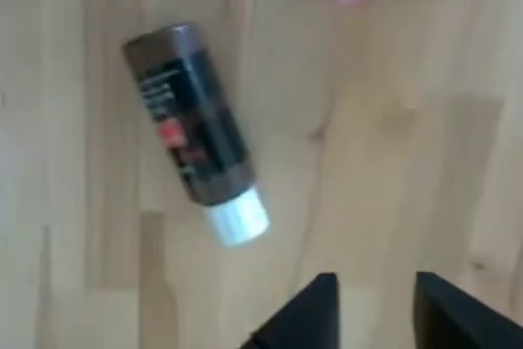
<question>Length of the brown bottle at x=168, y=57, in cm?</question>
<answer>Approximately 9.9 centimeters</answer>
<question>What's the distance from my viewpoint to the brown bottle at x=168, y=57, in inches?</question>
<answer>Approximately 8.2 inches</answer>
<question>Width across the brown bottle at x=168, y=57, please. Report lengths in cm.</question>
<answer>Approximately 3.2 centimeters</answer>
